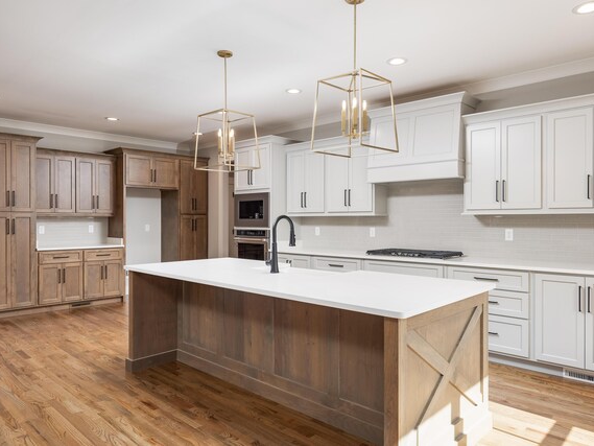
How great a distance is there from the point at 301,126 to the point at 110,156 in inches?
116

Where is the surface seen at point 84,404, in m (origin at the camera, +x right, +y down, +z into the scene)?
(-1.42, 1.21, 2.94)

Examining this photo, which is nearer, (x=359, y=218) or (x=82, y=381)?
(x=82, y=381)

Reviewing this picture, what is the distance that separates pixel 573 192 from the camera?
357cm

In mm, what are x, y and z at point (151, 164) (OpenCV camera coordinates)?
(-2267, -914, 6889)

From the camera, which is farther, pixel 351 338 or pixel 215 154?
pixel 215 154

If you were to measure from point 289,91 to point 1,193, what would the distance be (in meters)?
3.82

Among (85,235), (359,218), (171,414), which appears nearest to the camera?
(171,414)

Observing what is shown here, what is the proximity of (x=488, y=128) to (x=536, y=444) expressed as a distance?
2.66 metres

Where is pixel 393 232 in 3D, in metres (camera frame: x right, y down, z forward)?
(1.12, 0.11, 5.13)

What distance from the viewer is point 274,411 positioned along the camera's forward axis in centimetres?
284

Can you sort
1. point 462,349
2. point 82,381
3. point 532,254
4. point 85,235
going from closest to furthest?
point 462,349, point 82,381, point 532,254, point 85,235

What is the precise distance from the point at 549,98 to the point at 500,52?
2.58ft

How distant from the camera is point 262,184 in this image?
5.97m

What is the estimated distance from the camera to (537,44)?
3.41 metres

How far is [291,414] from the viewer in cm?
279

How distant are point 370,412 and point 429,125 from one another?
2914mm

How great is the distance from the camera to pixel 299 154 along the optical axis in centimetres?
582

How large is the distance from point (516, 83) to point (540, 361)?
2515 mm

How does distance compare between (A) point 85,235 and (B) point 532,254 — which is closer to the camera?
(B) point 532,254

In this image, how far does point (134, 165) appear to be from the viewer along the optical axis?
22.0 ft

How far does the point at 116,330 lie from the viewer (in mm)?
4948

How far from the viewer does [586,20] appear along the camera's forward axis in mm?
3005
